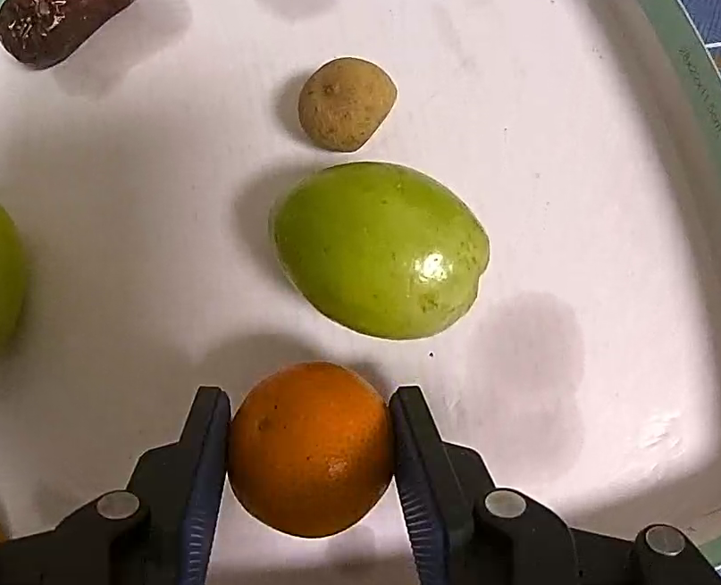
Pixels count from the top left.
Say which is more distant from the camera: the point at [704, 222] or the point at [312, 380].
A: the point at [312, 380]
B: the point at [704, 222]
B
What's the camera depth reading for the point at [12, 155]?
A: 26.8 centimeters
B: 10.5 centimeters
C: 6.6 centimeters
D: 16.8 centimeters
D
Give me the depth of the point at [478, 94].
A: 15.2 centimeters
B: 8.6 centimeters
A
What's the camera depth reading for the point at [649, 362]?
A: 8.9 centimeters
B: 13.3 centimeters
B
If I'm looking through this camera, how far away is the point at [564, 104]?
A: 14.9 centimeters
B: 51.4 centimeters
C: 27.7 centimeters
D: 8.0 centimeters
A
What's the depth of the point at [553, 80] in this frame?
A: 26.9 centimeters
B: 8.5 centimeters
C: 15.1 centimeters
C
